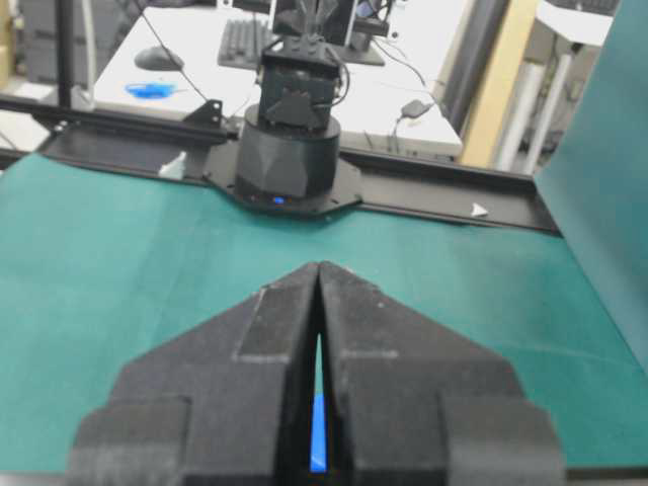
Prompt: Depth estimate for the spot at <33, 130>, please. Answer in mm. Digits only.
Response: 917

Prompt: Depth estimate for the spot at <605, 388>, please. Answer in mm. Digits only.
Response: 586

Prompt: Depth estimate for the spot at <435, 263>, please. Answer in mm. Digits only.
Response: 729

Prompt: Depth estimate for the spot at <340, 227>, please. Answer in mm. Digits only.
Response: 767

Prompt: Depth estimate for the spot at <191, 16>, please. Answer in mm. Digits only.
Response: 1607

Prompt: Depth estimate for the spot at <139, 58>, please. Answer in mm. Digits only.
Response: 1258

